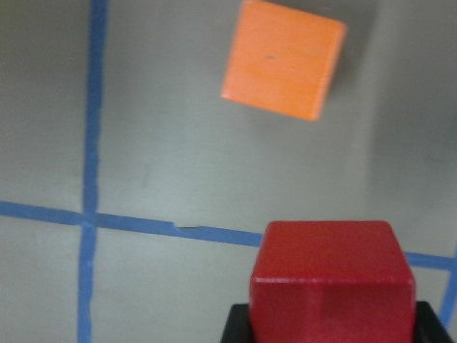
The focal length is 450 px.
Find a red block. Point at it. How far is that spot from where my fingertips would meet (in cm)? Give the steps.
Where the fingertips would meet: at (328, 326), depth ≈ 16.0 cm
Red block: at (330, 309), depth ≈ 13.1 cm
Forward = object depth - fingertip depth = 13.1 - 16.0 = -2.9 cm
Right of the fingertips ≈ -0.2 cm
Down from the fingertips ≈ -1.5 cm
Total distance = √(forward² + right² + down²) = √((-2.9)² + (-0.2)² + (-1.5)²) = 3.3 cm
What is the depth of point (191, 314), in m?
0.310
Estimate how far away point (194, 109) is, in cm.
27.1
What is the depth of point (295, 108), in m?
0.221
